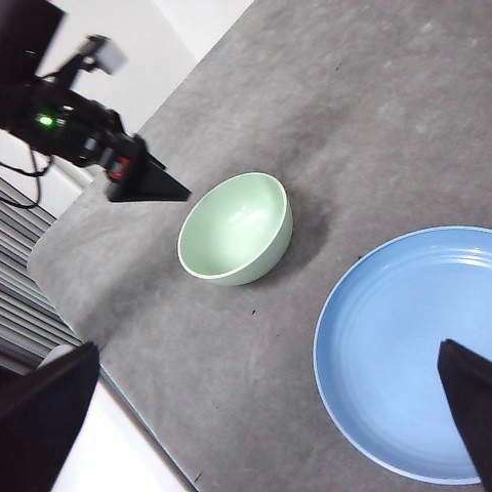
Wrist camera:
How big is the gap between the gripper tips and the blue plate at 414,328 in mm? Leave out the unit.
278
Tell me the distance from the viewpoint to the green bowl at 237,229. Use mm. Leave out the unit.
550
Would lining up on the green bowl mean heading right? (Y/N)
N
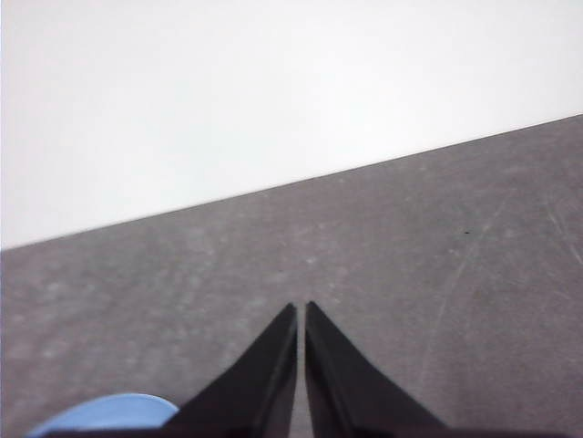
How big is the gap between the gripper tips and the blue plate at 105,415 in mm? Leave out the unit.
310
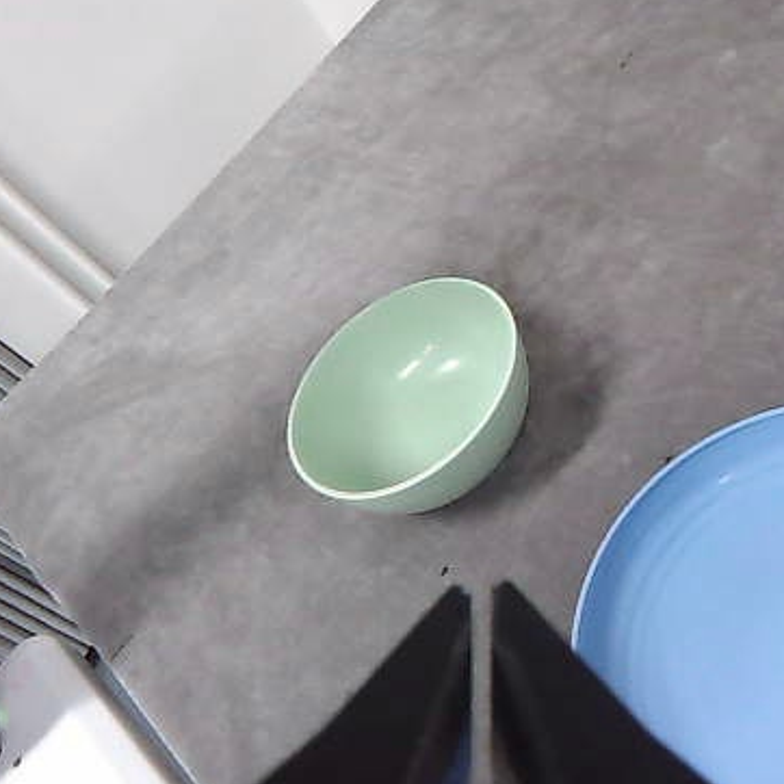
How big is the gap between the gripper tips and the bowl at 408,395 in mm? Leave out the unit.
438
